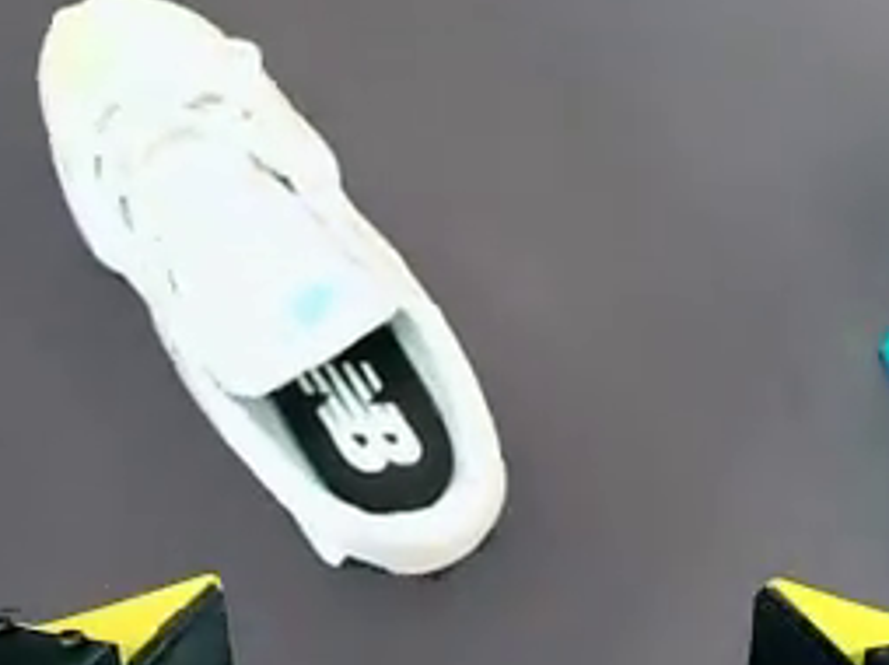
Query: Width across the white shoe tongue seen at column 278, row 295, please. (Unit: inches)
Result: 2.4 in.
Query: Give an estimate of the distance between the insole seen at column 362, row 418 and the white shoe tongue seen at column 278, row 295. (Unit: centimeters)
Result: 7.8 cm.
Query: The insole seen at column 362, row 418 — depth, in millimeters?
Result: 296 mm.
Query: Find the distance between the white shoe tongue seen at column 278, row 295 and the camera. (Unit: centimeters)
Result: 23.7 cm.
